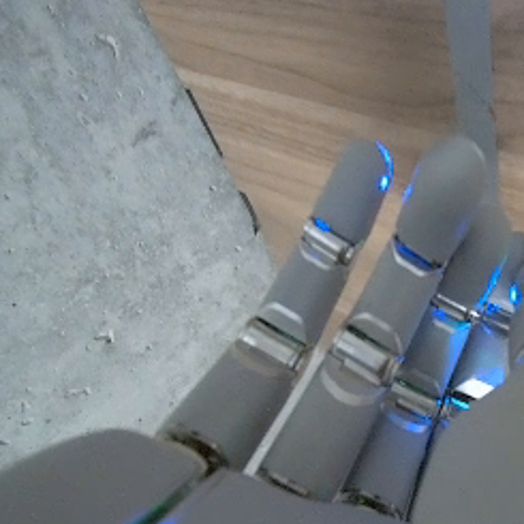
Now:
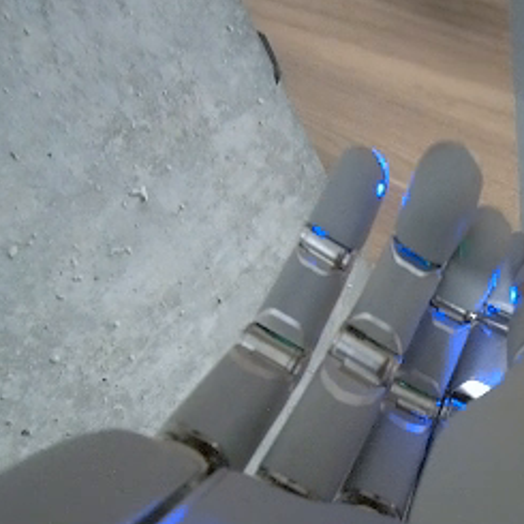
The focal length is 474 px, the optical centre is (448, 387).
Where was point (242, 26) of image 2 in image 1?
[225, 187]
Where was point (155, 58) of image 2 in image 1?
[135, 216]
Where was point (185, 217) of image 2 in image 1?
[152, 356]
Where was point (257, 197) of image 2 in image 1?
[229, 334]
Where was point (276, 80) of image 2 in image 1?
[255, 230]
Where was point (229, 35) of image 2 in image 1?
[212, 194]
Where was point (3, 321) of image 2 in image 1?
out of view
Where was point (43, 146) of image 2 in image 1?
[9, 297]
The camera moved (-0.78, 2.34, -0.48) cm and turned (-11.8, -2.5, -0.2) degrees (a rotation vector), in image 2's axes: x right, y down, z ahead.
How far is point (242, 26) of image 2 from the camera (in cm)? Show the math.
Same point in image 1: (225, 187)
Lens distortion: small, but non-square pixels can throw off triangulation
Depth by eye ≈ 32.9 cm
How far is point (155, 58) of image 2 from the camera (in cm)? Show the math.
Same point in image 1: (135, 216)
Lens distortion: small, but non-square pixels can throw off triangulation
Depth by eye ≈ 29.6 cm
